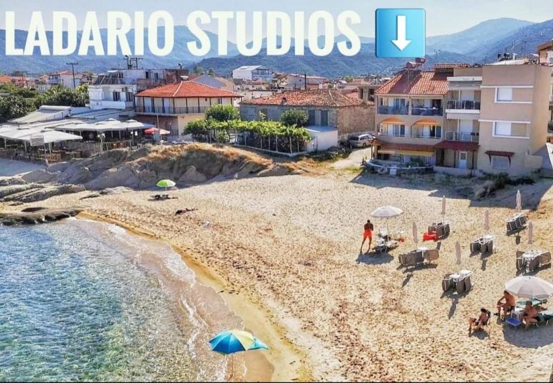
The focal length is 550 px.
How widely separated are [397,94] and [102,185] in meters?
24.1

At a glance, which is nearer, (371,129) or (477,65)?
(477,65)

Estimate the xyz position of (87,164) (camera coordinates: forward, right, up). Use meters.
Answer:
(45.62, -15.63, 2.23)

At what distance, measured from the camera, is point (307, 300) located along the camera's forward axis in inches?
824

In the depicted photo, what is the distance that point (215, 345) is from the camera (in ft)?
51.6

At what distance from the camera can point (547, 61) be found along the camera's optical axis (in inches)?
2203

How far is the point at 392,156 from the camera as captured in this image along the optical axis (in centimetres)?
4350

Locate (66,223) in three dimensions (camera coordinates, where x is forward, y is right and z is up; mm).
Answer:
(35344, -13456, -2073)

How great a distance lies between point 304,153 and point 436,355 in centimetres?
3066

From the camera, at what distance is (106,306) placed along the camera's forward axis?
74.5 feet

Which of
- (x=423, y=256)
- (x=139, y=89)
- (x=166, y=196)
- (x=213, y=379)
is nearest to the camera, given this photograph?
(x=213, y=379)

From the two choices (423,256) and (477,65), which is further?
(477,65)

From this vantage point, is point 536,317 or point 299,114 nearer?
point 536,317

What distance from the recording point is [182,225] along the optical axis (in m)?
32.5

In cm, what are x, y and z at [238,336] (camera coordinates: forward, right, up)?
(1583, -109, -416)

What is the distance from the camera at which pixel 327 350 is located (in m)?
17.1

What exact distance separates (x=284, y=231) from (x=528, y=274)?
1279cm

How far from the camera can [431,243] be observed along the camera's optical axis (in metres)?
25.4

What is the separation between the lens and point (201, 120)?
51438mm

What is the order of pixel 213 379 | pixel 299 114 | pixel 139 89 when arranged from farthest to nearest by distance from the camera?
pixel 139 89 > pixel 299 114 > pixel 213 379

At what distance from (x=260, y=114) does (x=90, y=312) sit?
33.7 meters

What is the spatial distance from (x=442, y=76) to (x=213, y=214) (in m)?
22.1

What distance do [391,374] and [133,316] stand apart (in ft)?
35.5
